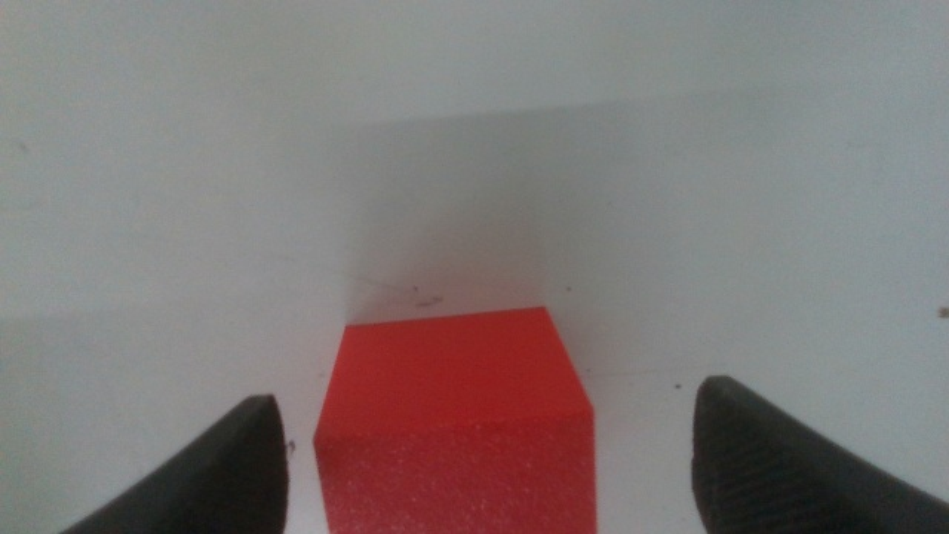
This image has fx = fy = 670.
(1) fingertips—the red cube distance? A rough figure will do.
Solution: 7 mm.
